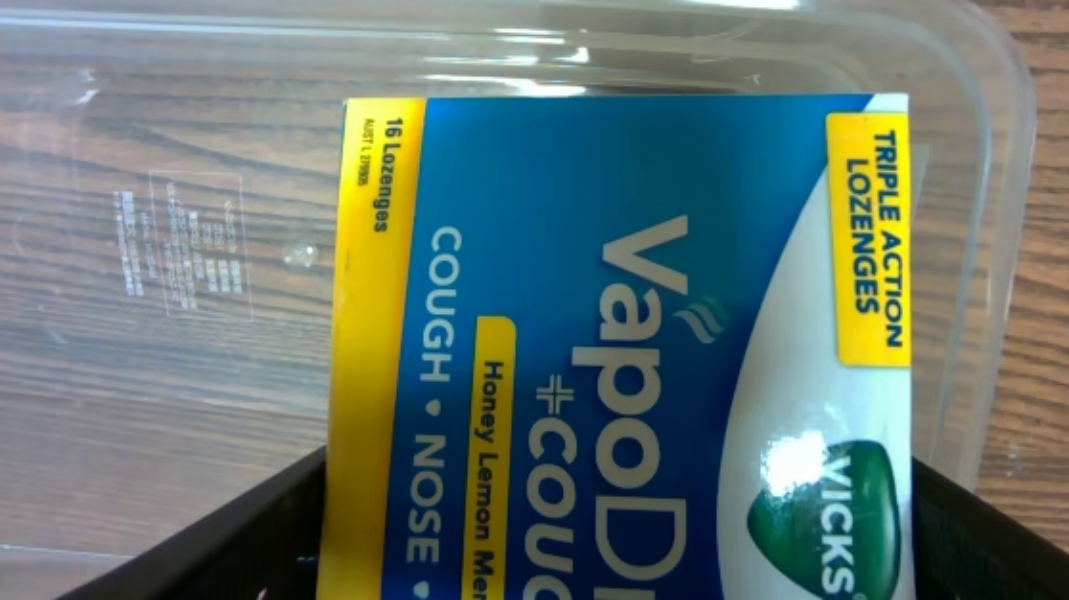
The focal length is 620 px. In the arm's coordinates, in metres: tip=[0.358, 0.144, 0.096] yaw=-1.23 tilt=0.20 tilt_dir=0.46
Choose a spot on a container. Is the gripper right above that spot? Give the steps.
Container: pixel (182, 60)
Where the gripper would land: (600, 480)
Gap right in the image ≈ -0.132 m
Gap up in the image ≈ 0.070 m
Image right, in the arm's axes = (cos(yaw), sin(yaw)) = (cos(-1.23), sin(-1.23)) = (0.334, -0.942)
Image up, in the arm's axes = (-sin(yaw), cos(yaw)) = (0.942, 0.334)
Move = gap right × image right + gap up × image up = -0.132 × (0.334, -0.942) + 0.070 × (0.942, 0.334) = (0.022, 0.148) m
New position = tip + move = (0.358, 0.144) + (0.022, 0.148) = (0.380, 0.292) m
Distance to move = √(0.022² + 0.148²) = 0.150 m
Lined up (within 0.02 m)? 0.150 ≥ 0.02, so no
